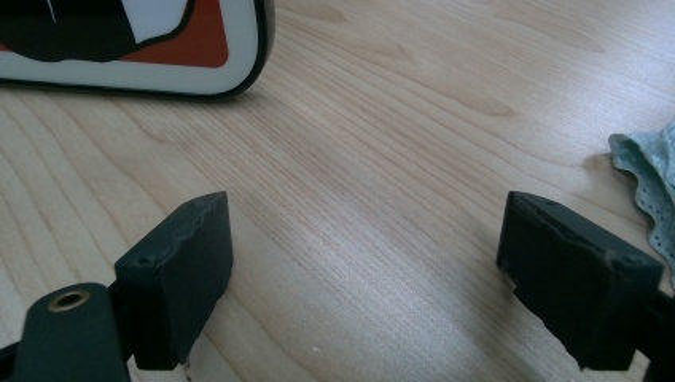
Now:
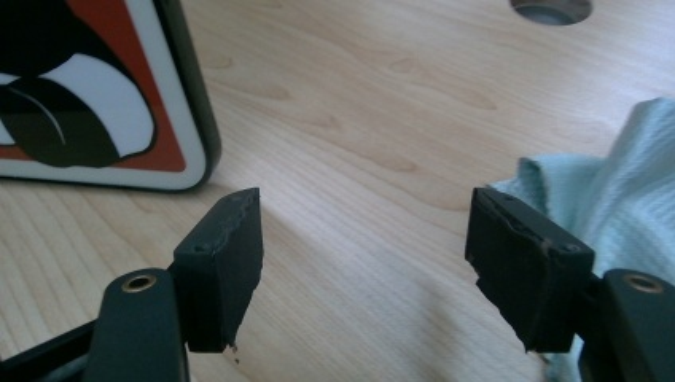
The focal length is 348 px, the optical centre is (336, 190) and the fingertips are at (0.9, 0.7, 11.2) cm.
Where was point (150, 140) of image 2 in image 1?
[181, 18]
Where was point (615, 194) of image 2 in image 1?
out of view
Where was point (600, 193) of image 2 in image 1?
out of view
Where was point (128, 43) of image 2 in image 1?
out of view
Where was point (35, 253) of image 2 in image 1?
[2, 185]
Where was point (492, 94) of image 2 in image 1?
[598, 36]
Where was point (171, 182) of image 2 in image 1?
[203, 82]
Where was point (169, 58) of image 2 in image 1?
out of view
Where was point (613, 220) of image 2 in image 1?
out of view
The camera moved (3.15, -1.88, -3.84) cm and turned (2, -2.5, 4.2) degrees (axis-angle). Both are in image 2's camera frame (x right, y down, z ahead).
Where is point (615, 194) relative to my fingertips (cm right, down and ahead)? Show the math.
Match in image 1: out of view, so can't triangulate
Depth by eye ≈ 11.9 cm
Right of the camera ≈ 9.7 cm
Down from the camera ≈ 0.1 cm
Offset = (right, down, depth) − fingertips = (9.7, 0.1, 11.9) − (0.9, 0.7, 11.2) = (8.8, -0.6, 0.7) cm
If I closed now, would that point be between the fingertips? no
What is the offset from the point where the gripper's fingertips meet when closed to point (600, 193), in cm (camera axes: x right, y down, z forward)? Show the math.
Match in image 1: out of view, so can't triangulate
Depth by eye ≈ 12.2 cm
Right of the camera = (x − centre x) × depth ÷ focal length = (600 − 336) × 12.2 ÷ 348 = 9.3 cm
Down from the camera = (y − centre y) × depth ÷ focal length = (193 − 190) × 12.2 ÷ 348 = 0.1 cm
Offset = (right, down, depth) − fingertips = (9.3, 0.1, 12.2) − (0.9, 0.7, 11.2) = (8.4, -0.6, 1.0) cm
If I closed now, would that point be between the fingertips? no
